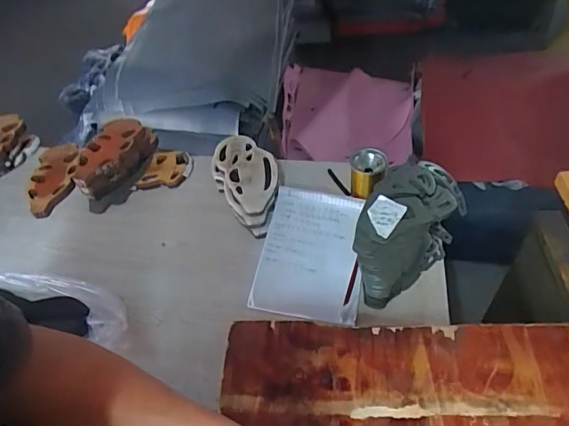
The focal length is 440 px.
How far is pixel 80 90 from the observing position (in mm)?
2637

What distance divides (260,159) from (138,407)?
657 mm

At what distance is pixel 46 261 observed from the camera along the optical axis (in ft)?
2.999

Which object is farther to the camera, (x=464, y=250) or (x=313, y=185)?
(x=464, y=250)

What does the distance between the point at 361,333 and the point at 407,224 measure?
0.621 feet

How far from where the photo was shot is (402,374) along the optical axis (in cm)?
54.8

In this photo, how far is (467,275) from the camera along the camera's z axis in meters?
1.568

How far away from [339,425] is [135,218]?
2.124ft

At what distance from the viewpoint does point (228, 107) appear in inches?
62.87

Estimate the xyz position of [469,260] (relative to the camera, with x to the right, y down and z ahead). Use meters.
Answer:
(0.638, 0.165, 1.522)

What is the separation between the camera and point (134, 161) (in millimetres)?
975

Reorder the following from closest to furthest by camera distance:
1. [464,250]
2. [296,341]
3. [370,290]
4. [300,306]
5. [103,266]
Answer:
[296,341], [370,290], [300,306], [103,266], [464,250]

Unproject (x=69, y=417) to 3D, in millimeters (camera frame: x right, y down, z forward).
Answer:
(-174, 166, 358)

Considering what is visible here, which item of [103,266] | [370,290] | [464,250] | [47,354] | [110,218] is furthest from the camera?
[464,250]

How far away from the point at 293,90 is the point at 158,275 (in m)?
1.443

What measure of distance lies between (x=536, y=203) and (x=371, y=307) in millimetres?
879

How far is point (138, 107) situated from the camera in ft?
5.346

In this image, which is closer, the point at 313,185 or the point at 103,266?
the point at 103,266

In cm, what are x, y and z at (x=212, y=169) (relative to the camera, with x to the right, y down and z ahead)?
(-16.3, -9.8, 99.2)

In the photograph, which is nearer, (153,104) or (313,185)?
(313,185)

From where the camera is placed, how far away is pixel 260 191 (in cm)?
89.4

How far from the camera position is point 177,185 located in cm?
102.8

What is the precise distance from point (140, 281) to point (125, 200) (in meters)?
0.242
